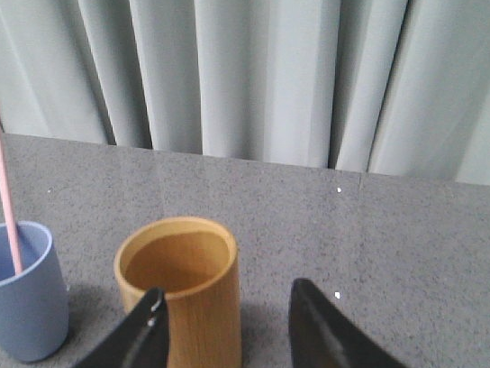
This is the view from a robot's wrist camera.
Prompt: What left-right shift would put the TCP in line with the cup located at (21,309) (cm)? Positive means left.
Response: +15

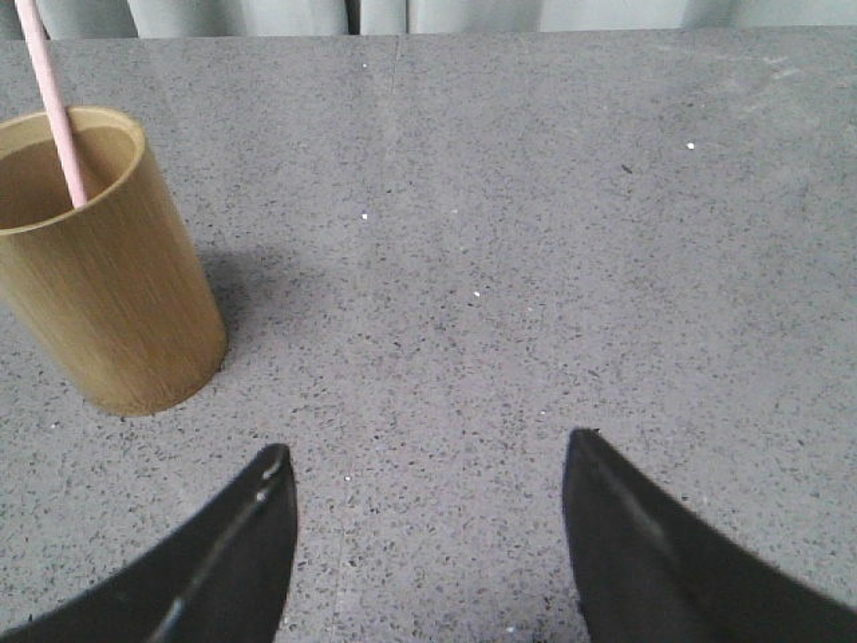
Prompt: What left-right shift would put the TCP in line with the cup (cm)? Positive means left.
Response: +13

